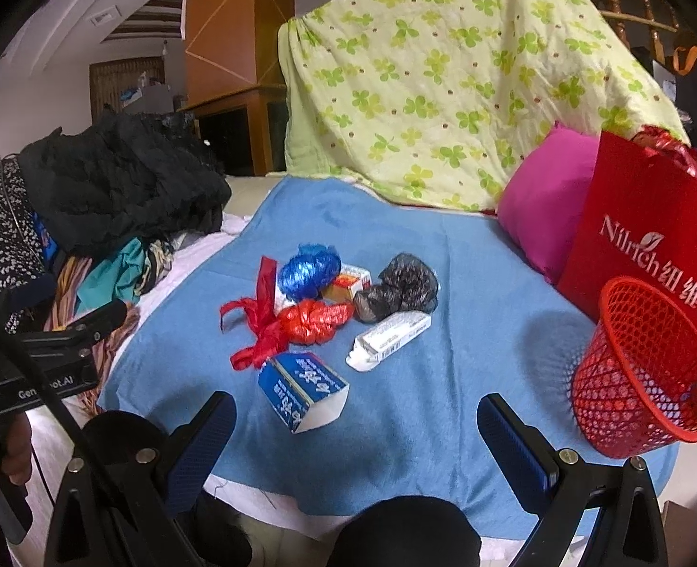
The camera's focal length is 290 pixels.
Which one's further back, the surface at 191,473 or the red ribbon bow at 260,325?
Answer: The red ribbon bow at 260,325.
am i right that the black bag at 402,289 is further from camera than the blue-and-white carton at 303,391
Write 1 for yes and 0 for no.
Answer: 1
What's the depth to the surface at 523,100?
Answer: 65.2 cm, roughly.
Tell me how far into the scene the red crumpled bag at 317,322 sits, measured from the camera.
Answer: 35.8 cm, roughly.
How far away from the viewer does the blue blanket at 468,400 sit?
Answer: Around 28.6 cm.
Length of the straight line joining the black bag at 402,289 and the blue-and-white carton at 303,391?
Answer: I'd say 19.5 cm.
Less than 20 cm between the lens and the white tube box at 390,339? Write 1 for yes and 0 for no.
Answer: 0
